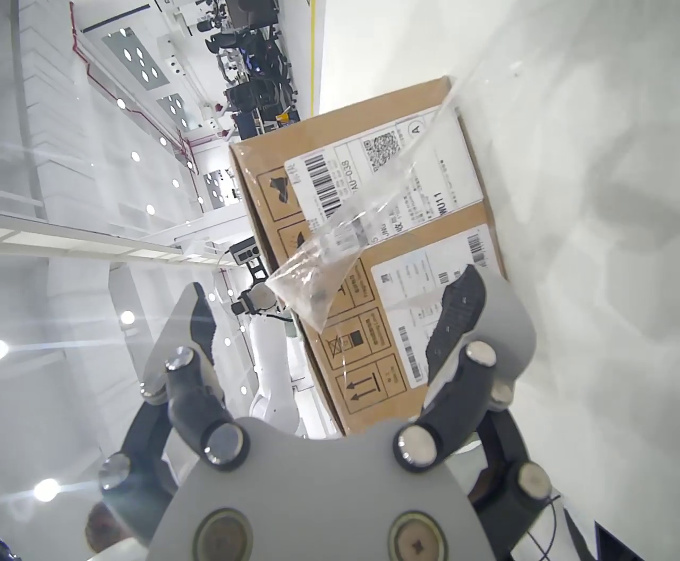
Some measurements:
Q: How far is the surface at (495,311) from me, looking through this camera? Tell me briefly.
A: Estimated at 79 millimetres.
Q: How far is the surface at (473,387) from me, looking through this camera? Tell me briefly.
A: Estimated at 66 millimetres.
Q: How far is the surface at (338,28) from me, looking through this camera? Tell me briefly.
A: Estimated at 305 millimetres.
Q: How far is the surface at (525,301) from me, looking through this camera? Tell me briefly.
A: Estimated at 184 millimetres.
